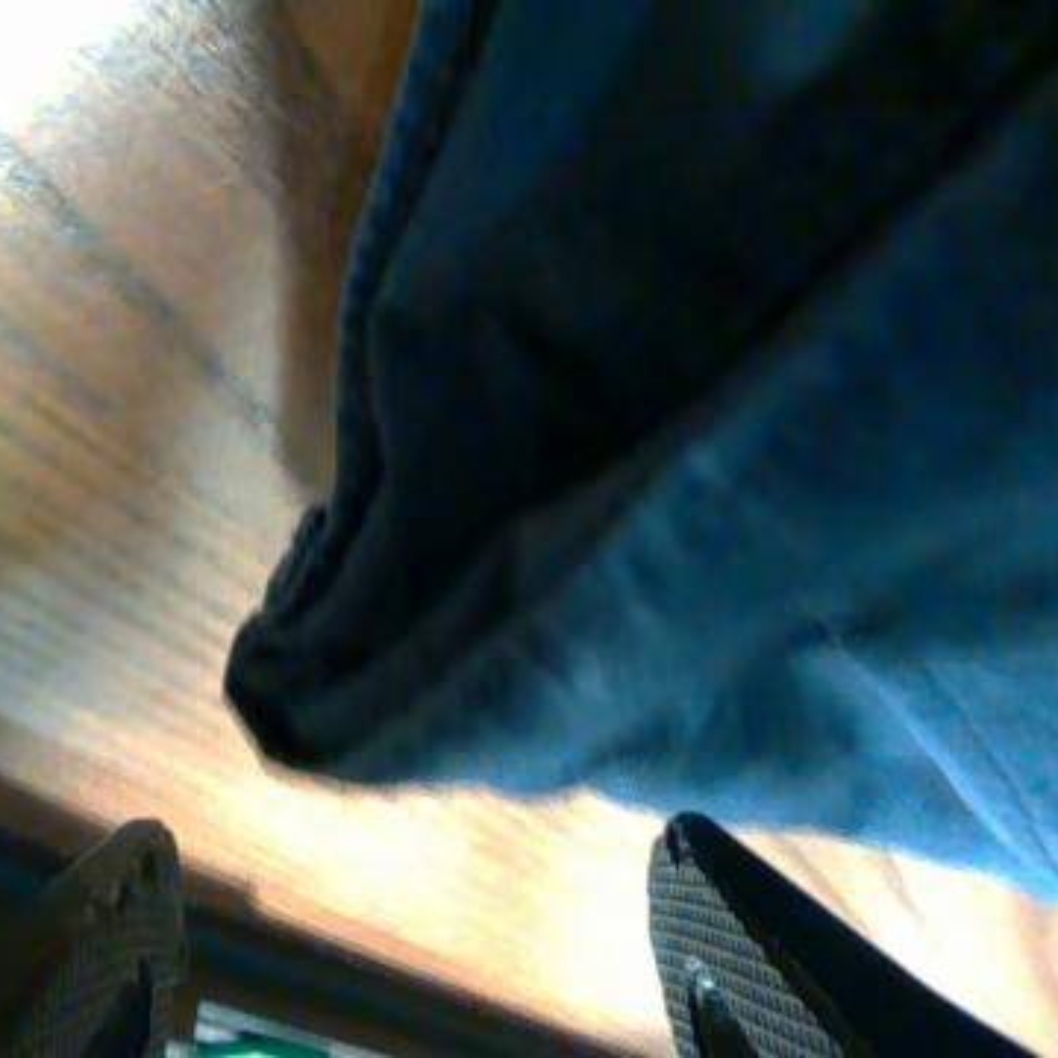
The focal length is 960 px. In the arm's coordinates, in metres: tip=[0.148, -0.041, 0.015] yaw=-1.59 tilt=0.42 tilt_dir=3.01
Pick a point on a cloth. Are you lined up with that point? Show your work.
Cloth: at (824, 539)
Spot straight below the gripper: (413, 720)
Error right in the picture ≈ 0.039 m
Error up in the picture ≈ 0.024 m
Picture right, in the arm's axes = (cos(yaw), sin(yaw)) = (cos(-1.59), sin(-1.59)) = (-0.019, -1.000)
Picture up, in the arm's axes = (-sin(yaw), cos(yaw)) = (1.000, -0.019)
Move = error right × picture right + error up × picture up = 0.039 × (-0.019, -1.000) + 0.024 × (1.000, -0.019) = (0.023, -0.039) m
Target = tip + move = (0.148, -0.041) + (0.023, -0.039) = (0.171, -0.080) m
Distance to move = √(0.023² + (-0.039)²) = 0.045 m
Lined up (within 0.02 m)? 0.045 ≥ 0.02, so no
